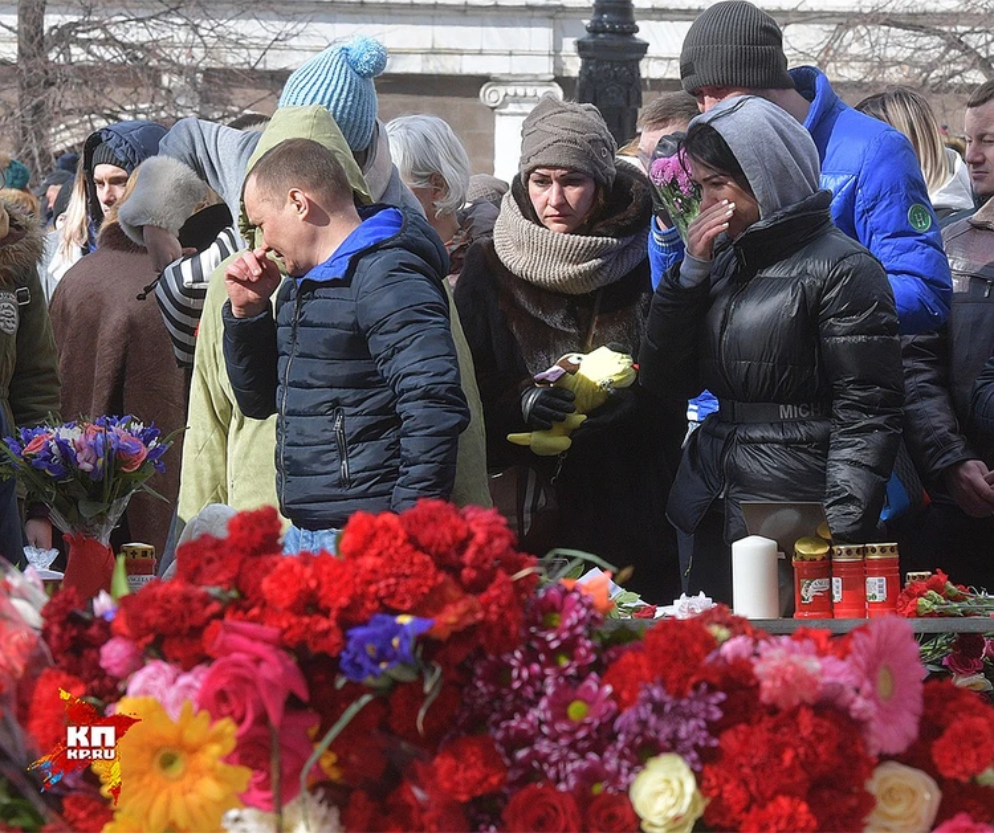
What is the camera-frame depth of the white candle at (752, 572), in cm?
679.6
